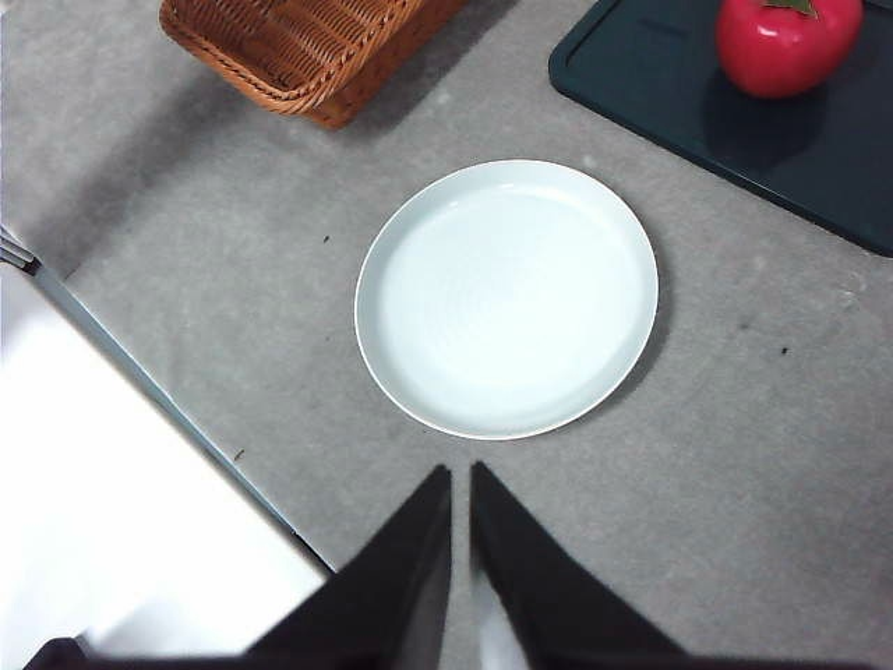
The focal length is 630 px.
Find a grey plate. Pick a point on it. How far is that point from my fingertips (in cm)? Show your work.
Where the fingertips would meet: at (462, 484), depth ~ 12.3 cm
Grey plate: at (419, 377), depth ~ 38.7 cm
Forward = object depth - fingertip depth = 38.7 - 12.3 = 26.4 cm
Right of the fingertips ~ -2.5 cm
Down from the fingertips ~ -0.2 cm
Total distance = sqrt(forward**2 + right**2 + down**2) = sqrt(26.4**2 + (-2.5)**2 + (-0.2)**2) = 26.5 cm
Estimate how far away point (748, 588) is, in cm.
31.1
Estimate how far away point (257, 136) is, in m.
0.499
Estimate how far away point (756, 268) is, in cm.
36.7
